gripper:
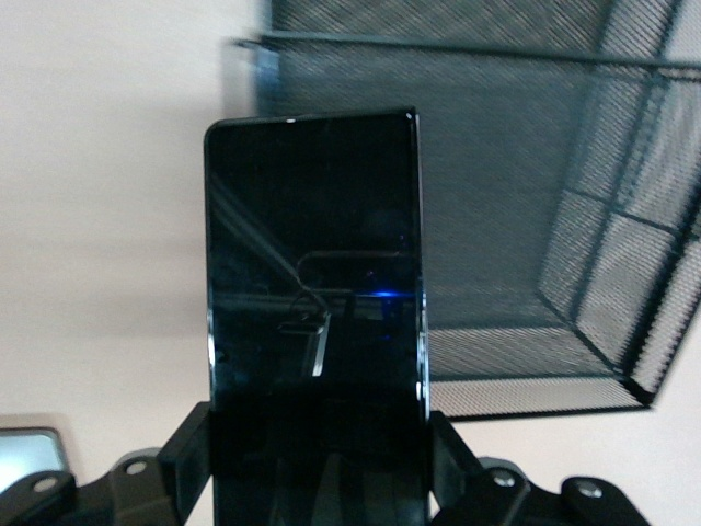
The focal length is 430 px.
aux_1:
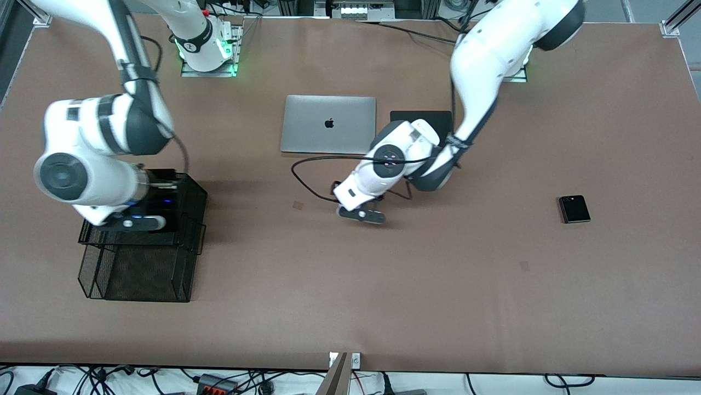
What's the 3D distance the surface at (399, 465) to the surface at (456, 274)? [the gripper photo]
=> 277 mm
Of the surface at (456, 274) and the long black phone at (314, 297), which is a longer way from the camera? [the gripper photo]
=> the surface at (456, 274)
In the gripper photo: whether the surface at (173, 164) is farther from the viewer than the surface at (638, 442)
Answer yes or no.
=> no
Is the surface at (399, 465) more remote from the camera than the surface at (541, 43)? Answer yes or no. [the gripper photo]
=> no
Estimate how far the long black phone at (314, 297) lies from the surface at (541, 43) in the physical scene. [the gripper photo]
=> 299 mm
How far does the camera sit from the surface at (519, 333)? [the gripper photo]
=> 341 mm
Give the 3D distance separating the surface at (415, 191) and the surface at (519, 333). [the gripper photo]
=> 255 mm
